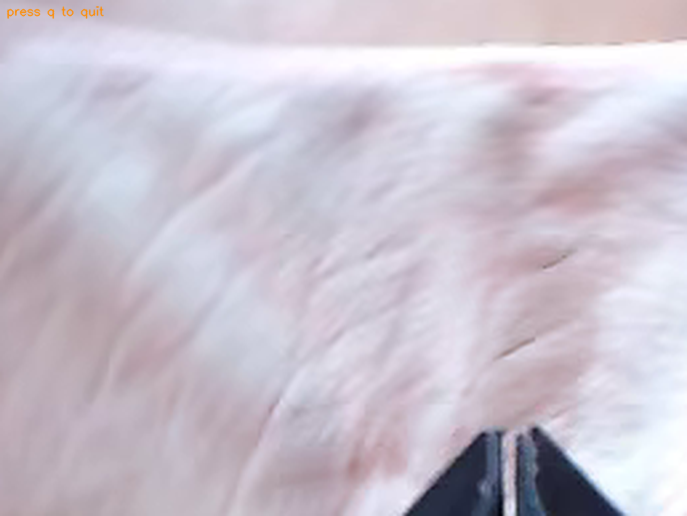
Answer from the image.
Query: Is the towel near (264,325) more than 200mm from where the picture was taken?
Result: Yes
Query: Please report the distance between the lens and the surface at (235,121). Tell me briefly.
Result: It's 289mm away.
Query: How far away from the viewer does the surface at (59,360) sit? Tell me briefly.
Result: Close to 271mm.
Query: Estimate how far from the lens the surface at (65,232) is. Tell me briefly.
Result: It's about 289mm away.
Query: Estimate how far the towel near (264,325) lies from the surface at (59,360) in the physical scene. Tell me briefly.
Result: 47mm
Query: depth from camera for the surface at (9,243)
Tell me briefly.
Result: About 292mm.
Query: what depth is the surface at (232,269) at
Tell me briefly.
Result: Maybe 269mm.
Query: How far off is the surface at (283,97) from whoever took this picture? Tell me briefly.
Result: I'd say 289mm.
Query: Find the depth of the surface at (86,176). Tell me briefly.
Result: Approximately 295mm.
